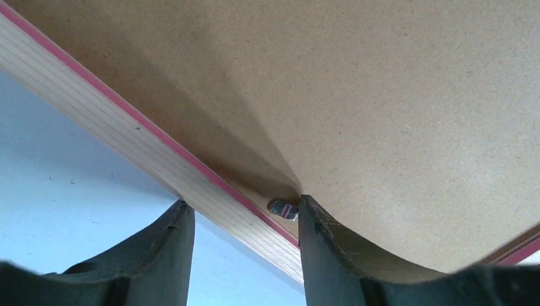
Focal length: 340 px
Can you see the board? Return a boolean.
true
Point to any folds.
not found
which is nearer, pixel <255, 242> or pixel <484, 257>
pixel <255, 242>
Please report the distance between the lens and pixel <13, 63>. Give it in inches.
approx. 3.9 in
